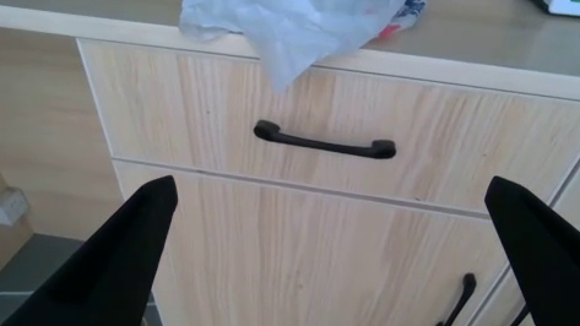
- Of the black handle at column 380, row 150 and the white plastic shopping bag, which sits deeper in the scene?
1) the white plastic shopping bag
2) the black handle
- 2
- What's your best estimate of how long the drawer at column 184, row 103 is?
1) 43 centimeters
2) 229 centimeters
3) 132 centimeters
4) 75 centimeters
- 1
- At what distance from the camera does the drawer at column 184, row 103 appear?
1) 25 centimeters
2) 36 centimeters
3) 52 centimeters
4) 75 centimeters
- 2
